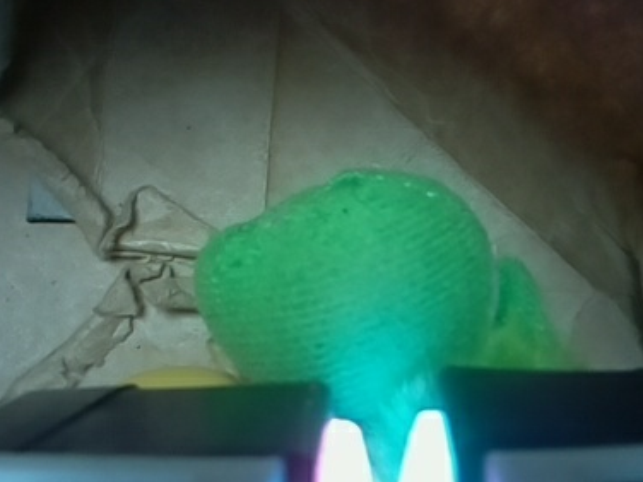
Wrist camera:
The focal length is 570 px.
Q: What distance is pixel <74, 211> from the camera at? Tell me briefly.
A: In this image, the depth of pixel <74, 211> is roughly 100 millimetres.
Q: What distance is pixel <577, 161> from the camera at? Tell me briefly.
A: In this image, the depth of pixel <577, 161> is roughly 108 millimetres.
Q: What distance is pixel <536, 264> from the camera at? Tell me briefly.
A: In this image, the depth of pixel <536, 264> is roughly 109 millimetres.
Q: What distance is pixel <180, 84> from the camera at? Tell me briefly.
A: In this image, the depth of pixel <180, 84> is roughly 109 millimetres.
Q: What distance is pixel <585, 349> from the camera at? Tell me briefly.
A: In this image, the depth of pixel <585, 349> is roughly 105 millimetres.
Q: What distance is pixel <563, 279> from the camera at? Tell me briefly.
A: In this image, the depth of pixel <563, 279> is roughly 109 millimetres.
